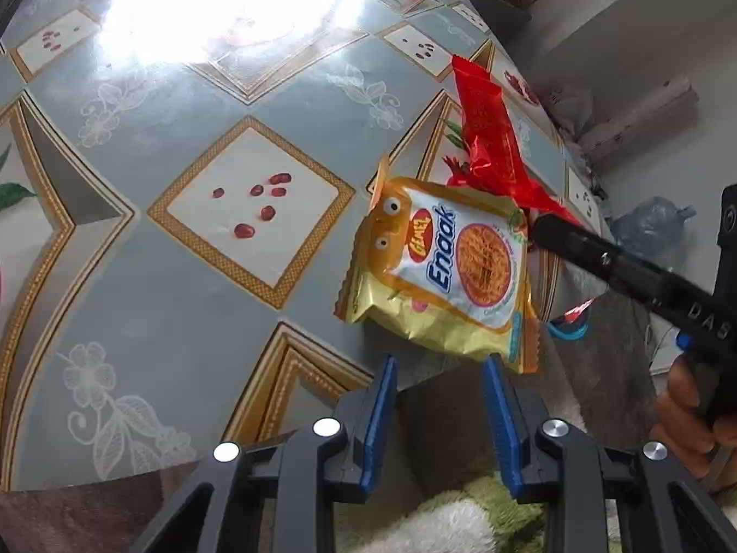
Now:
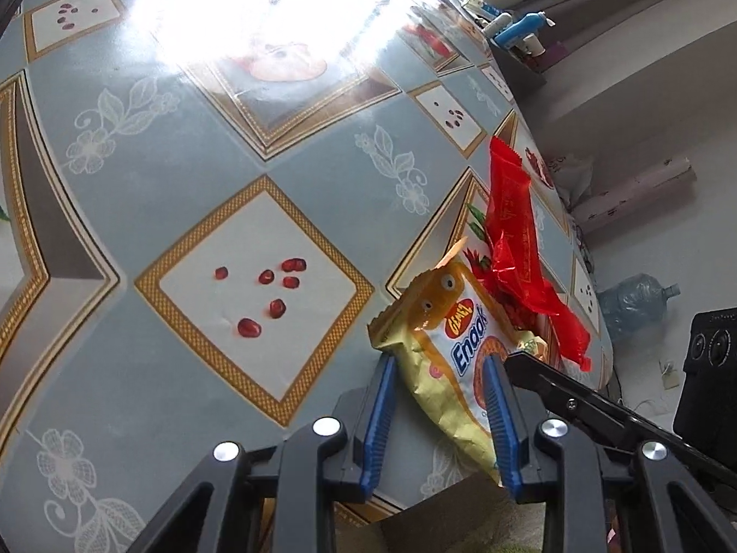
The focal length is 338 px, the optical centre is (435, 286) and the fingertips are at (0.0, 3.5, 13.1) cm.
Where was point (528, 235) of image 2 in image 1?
[507, 140]
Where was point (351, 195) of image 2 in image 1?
[328, 120]
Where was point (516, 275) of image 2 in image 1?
[497, 174]
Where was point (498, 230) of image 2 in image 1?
[472, 136]
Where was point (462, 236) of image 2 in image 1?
[439, 146]
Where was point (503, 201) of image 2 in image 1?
[476, 111]
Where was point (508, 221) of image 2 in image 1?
[485, 130]
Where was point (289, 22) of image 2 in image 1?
out of view
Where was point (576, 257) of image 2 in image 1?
[569, 166]
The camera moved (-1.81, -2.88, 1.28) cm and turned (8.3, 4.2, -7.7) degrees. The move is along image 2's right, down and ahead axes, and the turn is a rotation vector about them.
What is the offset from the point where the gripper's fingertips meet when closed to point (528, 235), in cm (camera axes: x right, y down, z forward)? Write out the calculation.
In image 1: (507, 140)
Lens distortion: too large to triangulate
Depth by eye ≈ 20.5 cm
Right of the camera ≈ 5.8 cm
Down from the camera ≈ -3.2 cm
From the fingertips = (right, down, depth) - fingertips = (5.8, -3.2, 20.5) - (0.0, 3.5, 13.1) = (5.8, -6.7, 7.4) cm
Between the fingers? no
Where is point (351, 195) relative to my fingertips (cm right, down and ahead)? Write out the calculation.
In image 1: (328, 120)
Lens distortion: too large to triangulate
Depth by eye ≈ 14.8 cm
Right of the camera ≈ -3.8 cm
Down from the camera ≈ -4.2 cm
From the fingertips = (right, down, depth) - fingertips = (-3.8, -4.2, 14.8) - (0.0, 3.5, 13.1) = (-3.8, -7.7, 1.7) cm
Between the fingers? no
